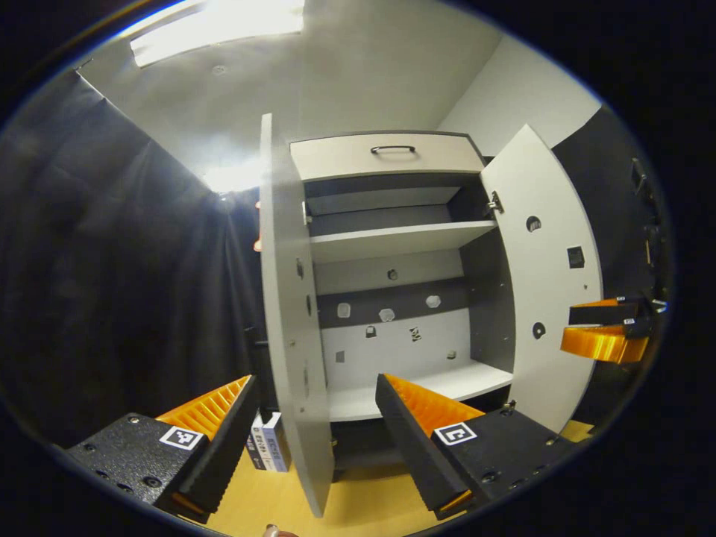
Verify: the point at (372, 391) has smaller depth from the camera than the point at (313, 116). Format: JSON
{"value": true}
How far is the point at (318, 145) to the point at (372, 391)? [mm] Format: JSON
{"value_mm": 805}
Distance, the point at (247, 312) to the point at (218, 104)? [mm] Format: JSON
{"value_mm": 1648}
